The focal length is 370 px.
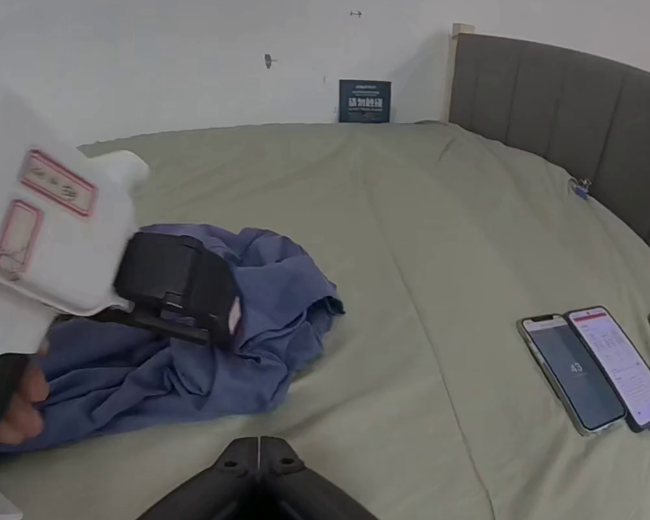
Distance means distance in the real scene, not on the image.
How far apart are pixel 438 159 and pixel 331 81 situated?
53.8cm

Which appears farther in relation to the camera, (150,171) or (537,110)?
(537,110)

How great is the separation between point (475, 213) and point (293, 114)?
76.7 centimetres

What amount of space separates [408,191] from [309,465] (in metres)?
0.48

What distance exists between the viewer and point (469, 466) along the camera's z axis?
23.9 cm

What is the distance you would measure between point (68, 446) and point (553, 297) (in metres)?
0.53

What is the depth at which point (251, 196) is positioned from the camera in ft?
1.86

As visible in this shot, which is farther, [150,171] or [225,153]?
[225,153]

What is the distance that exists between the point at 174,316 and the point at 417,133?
90.2cm

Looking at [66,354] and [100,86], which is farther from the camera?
[100,86]

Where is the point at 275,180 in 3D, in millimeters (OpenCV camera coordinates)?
(-83, -137, 620)

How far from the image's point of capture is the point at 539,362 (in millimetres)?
328

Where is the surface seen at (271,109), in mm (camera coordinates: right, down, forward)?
(-155, -481, 1107)

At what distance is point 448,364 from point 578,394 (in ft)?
0.46

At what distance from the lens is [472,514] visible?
8.12 inches

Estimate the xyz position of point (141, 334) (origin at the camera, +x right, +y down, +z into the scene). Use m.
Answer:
(-0.151, 0.062, 0.276)

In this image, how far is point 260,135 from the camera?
88.0cm

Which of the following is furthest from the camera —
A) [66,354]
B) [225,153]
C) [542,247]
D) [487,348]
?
[225,153]

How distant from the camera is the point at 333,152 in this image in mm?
761

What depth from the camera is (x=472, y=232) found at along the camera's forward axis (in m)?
0.52

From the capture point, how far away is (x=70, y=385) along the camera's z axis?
0.24 meters

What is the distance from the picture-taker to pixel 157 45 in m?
0.91

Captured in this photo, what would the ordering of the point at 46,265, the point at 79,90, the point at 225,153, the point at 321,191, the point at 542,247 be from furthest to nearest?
the point at 79,90
the point at 225,153
the point at 321,191
the point at 542,247
the point at 46,265
